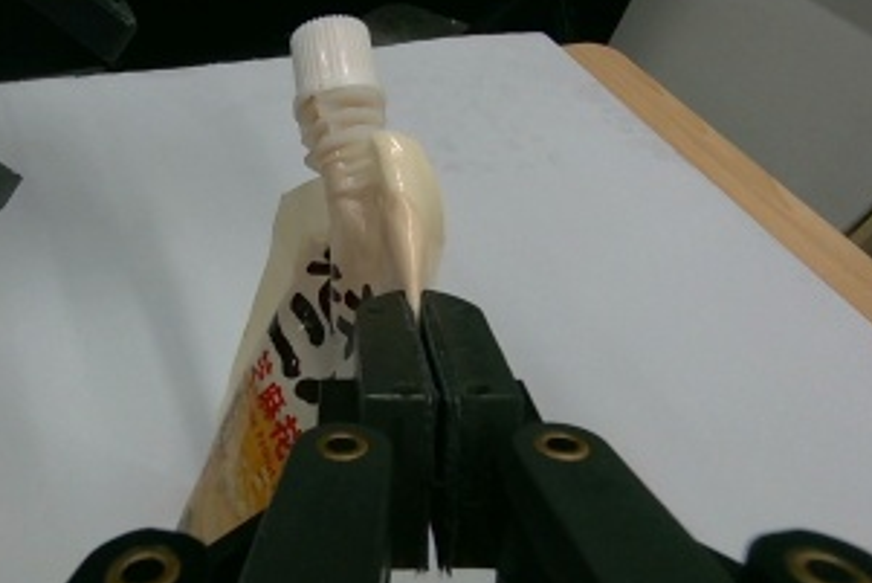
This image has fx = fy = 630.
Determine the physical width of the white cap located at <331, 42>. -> 1.6 cm
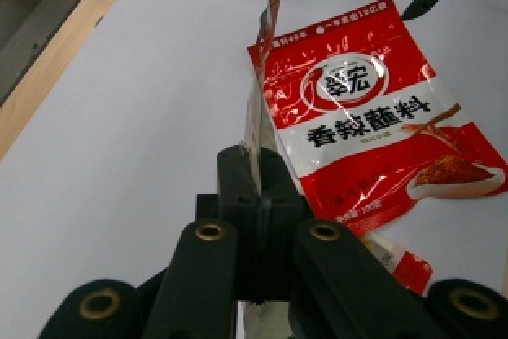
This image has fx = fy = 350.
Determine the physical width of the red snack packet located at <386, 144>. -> 15.5 cm
